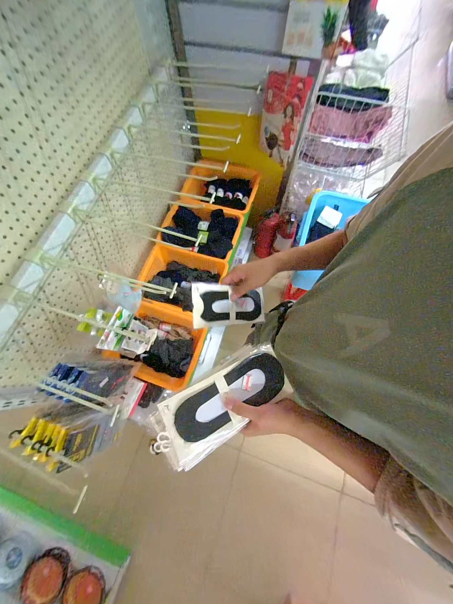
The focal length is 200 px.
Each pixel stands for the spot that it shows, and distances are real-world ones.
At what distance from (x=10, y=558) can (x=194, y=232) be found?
1.790 meters

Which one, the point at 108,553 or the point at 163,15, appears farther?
the point at 108,553

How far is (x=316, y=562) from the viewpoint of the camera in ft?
3.966

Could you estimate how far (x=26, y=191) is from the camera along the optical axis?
48.6 cm

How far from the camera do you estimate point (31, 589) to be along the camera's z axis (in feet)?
2.916

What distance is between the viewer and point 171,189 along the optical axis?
1.093 meters

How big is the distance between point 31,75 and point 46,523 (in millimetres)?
1852

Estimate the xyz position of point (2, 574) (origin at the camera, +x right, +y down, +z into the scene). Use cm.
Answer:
(-101.8, 123.5, 90.6)

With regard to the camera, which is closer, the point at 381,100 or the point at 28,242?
the point at 28,242

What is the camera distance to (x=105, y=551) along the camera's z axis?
104.6cm

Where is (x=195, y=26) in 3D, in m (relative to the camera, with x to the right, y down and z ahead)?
(-0.109, -0.966, 0.728)

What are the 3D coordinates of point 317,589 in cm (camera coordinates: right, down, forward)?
(49.6, 157.4, 109.4)

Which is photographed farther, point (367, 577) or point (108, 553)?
point (367, 577)

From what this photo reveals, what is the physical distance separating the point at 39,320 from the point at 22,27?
2.126 ft

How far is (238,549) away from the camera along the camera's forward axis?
1.218m

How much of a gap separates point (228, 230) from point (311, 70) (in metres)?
0.640

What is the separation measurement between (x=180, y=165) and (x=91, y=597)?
206.3 centimetres

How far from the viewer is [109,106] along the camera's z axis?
63.0 cm

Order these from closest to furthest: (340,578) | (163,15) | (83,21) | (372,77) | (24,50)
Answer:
(24,50), (83,21), (163,15), (372,77), (340,578)

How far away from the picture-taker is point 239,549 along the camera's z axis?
1219mm

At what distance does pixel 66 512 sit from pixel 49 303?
1.306 meters

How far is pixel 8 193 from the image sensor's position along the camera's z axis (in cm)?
45.8

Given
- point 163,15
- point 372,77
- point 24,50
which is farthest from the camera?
point 372,77
